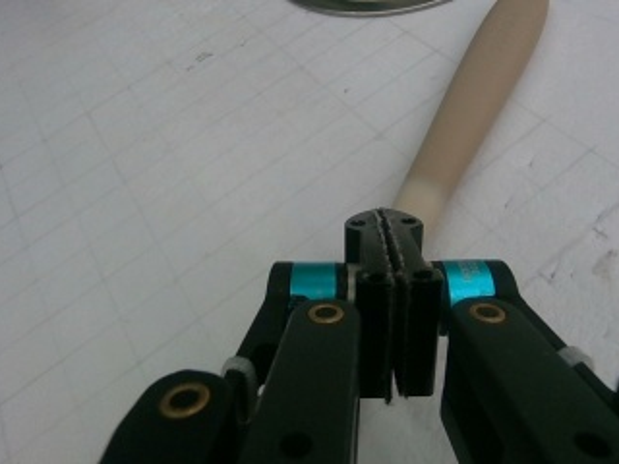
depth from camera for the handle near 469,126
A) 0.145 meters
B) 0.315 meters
A)
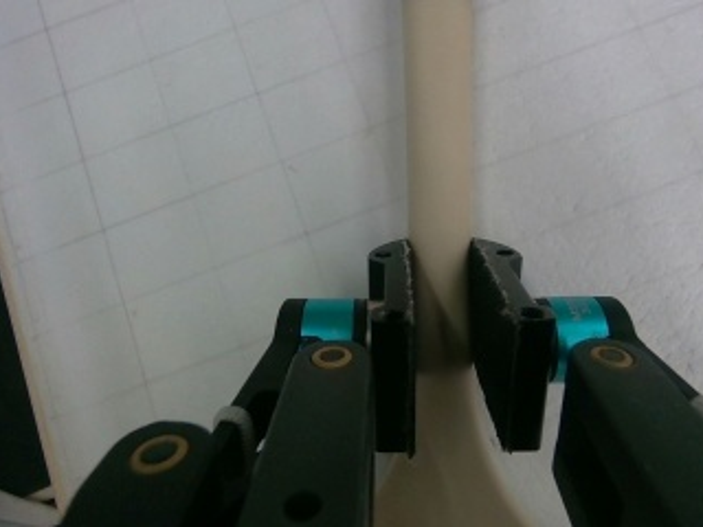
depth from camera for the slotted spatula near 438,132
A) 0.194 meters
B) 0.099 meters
B)
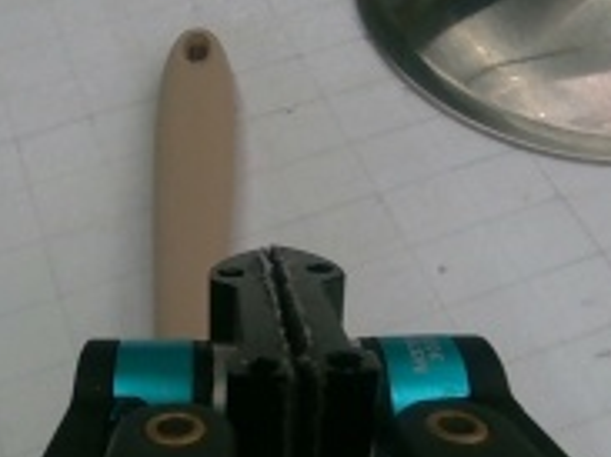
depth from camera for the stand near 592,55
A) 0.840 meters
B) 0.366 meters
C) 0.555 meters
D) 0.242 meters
D)
